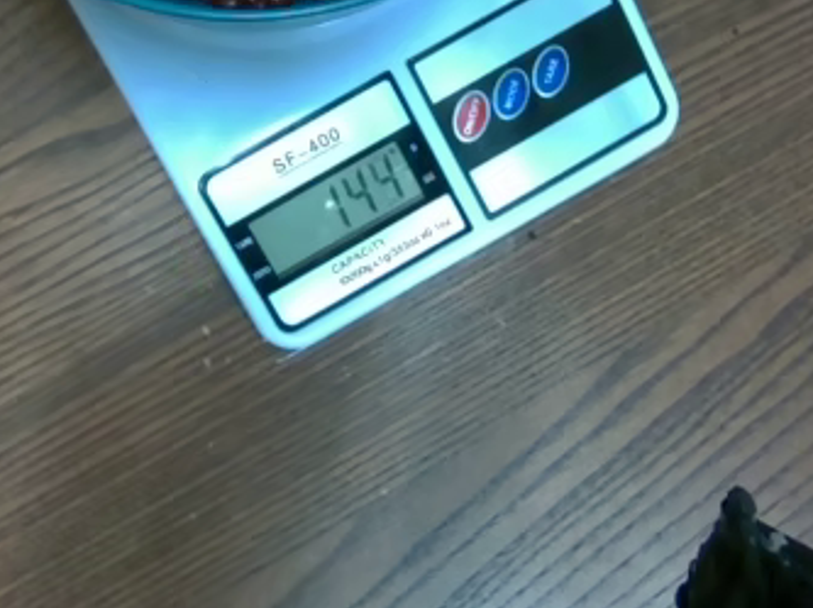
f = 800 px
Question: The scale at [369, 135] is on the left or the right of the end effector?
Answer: Right

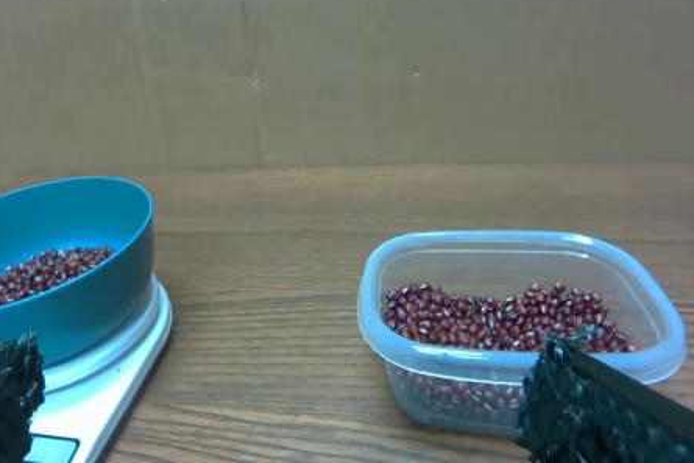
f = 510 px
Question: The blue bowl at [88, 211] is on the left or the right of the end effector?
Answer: Left

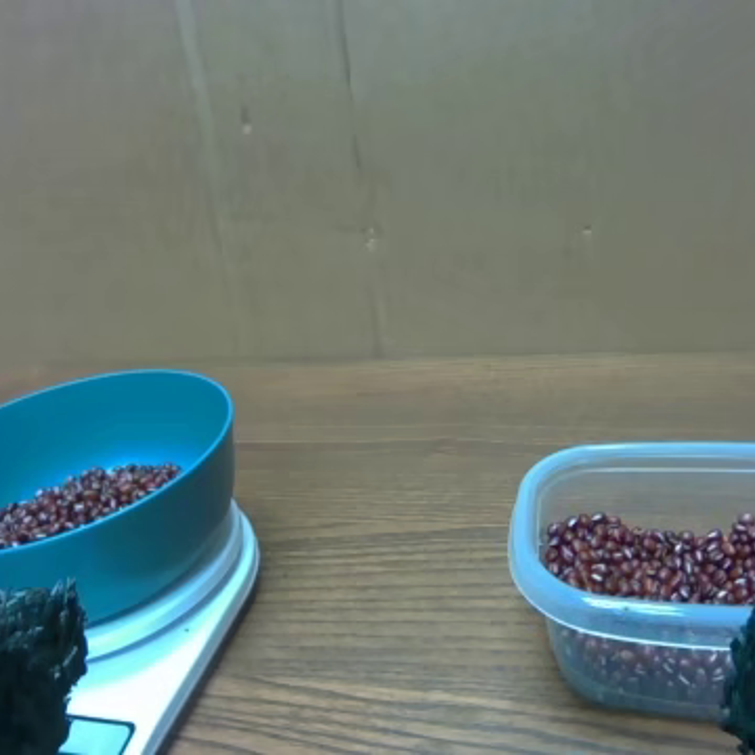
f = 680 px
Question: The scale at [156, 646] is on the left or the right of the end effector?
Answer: Left

